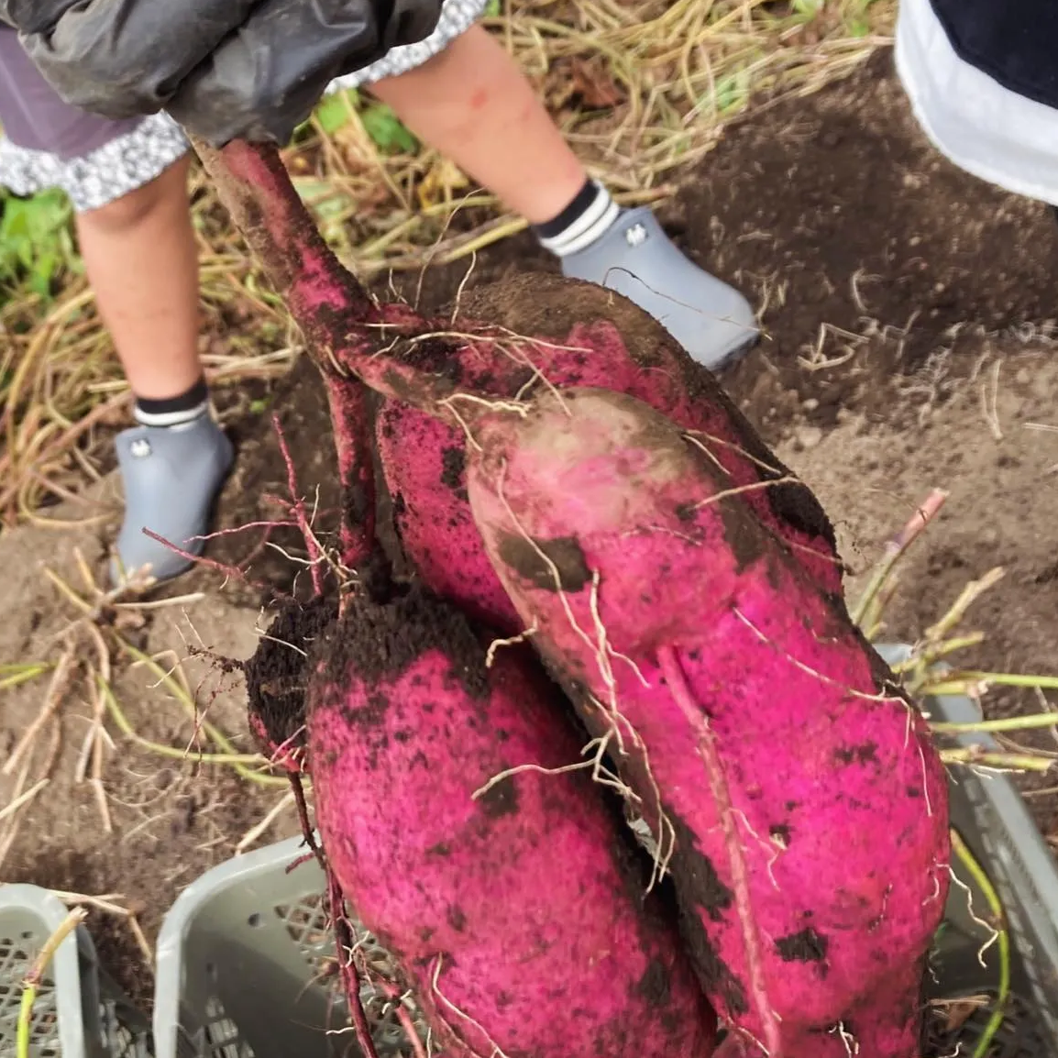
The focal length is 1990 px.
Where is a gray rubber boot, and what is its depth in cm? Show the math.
Pixel: (668, 288)
Edge pixels: (598, 239), (751, 347)
Span in the image = √((751 − 598)² + (347 − 239)²) = 187 px
Real span ≈ 14.0 cm
Distance from the camera = focal length × real span / span in the image = 1990 × 14.0 / 187 = 149.0 cm
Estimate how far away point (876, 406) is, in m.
1.418
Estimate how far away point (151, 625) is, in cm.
146.9
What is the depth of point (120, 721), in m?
1.391
